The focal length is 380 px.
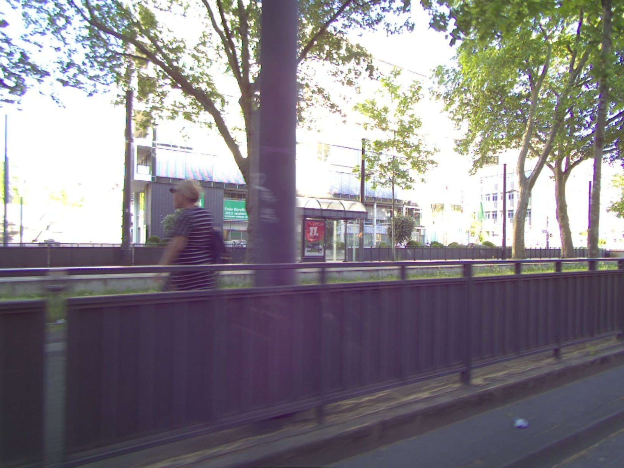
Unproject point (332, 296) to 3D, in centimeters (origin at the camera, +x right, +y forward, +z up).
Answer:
(47, 905, -141)

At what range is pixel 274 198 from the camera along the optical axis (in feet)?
8.09

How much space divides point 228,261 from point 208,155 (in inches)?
1531

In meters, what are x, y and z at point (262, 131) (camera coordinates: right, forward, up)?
(-0.32, 2.43, 0.63)

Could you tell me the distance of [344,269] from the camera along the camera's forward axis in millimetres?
14674

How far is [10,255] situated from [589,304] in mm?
16207

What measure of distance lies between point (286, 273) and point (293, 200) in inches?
18.0

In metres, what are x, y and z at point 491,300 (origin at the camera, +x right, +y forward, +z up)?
(1.56, 3.40, -0.55)

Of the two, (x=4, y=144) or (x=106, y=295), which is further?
(x=4, y=144)

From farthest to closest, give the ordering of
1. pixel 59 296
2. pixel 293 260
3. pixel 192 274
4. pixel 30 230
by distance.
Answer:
1. pixel 30 230
2. pixel 59 296
3. pixel 192 274
4. pixel 293 260

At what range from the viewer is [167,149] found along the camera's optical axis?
36.6 m

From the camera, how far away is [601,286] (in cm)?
454

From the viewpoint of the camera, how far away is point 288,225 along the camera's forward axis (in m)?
2.53

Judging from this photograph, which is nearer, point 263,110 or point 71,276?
point 263,110

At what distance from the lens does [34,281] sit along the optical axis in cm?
937

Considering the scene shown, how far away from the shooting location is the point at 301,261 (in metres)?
2.31

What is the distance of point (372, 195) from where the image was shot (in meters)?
51.5

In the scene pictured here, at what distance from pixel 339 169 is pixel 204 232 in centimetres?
4552

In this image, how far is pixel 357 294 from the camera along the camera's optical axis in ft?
30.5

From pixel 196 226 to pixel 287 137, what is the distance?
1.09 meters

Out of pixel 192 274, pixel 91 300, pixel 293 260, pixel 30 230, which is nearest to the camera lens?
pixel 293 260

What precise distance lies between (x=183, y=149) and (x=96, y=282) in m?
29.7

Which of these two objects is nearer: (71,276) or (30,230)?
(71,276)
